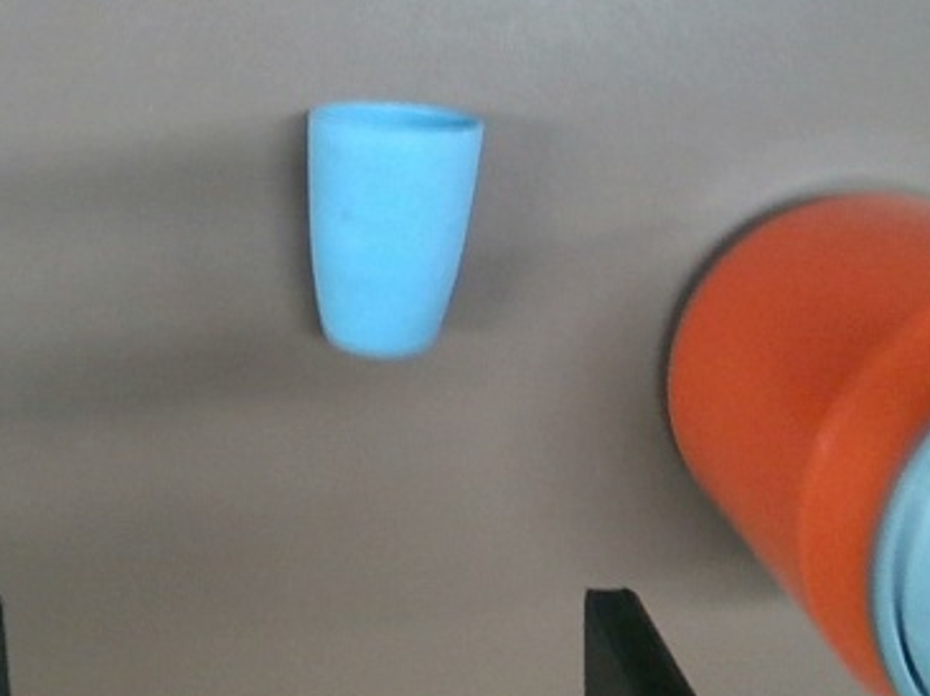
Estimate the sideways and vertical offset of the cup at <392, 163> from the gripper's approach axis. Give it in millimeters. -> Move 26 millimeters to the right and 67 millimeters up.
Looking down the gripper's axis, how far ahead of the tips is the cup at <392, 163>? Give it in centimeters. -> Roughly 25.1 centimeters ahead of the tips.
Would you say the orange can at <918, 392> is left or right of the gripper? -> Confirmed: right.
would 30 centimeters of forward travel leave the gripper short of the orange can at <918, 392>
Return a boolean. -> false
